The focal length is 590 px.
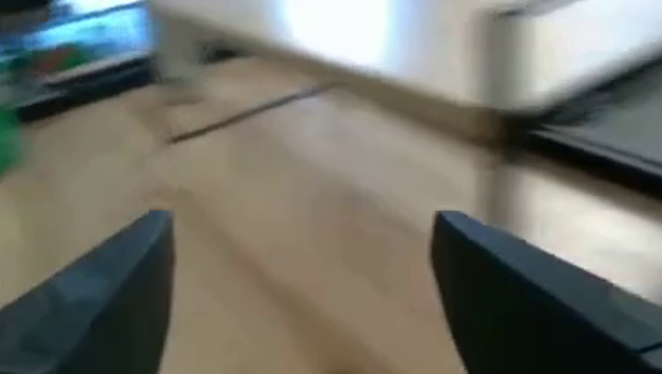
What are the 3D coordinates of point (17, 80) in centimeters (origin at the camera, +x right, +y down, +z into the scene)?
(-40.8, -13.7, 71.6)

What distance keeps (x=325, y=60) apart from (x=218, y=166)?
0.259 m

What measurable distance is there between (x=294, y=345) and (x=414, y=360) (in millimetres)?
63

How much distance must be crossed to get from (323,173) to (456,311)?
15.10 inches

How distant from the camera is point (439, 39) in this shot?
277 mm

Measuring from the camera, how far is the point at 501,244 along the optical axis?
9.3 cm

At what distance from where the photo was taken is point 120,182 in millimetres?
505

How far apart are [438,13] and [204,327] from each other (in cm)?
21.6

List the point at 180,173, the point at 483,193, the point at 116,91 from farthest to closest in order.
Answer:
the point at 116,91 > the point at 180,173 > the point at 483,193

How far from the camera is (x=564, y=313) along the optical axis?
0.241ft

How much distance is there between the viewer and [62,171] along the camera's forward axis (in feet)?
1.756

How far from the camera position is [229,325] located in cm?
33.8

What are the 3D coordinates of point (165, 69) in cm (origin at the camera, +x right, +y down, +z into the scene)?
(-18.5, -13.1, 63.8)

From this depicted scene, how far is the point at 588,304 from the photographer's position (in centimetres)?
7.5

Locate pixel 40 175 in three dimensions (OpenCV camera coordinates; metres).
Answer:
(-0.276, -0.011, 0.533)

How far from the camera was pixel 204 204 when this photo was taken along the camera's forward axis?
45.7 centimetres

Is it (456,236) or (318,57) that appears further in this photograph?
(318,57)

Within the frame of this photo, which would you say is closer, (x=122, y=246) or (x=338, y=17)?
(x=122, y=246)

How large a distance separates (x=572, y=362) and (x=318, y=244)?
32.8cm

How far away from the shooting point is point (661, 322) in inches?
2.80

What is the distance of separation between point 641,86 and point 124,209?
372mm

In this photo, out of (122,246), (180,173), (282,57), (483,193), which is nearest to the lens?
(122,246)
